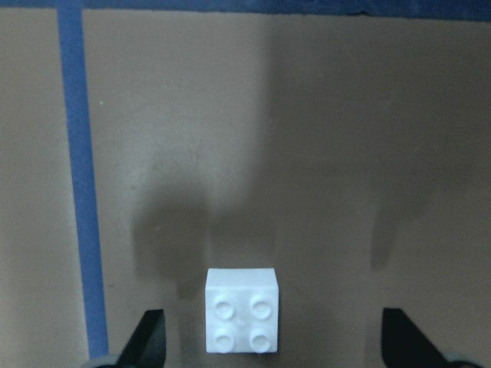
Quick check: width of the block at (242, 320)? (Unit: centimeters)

3.3 cm.

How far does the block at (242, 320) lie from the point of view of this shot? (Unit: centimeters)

16.3 cm.

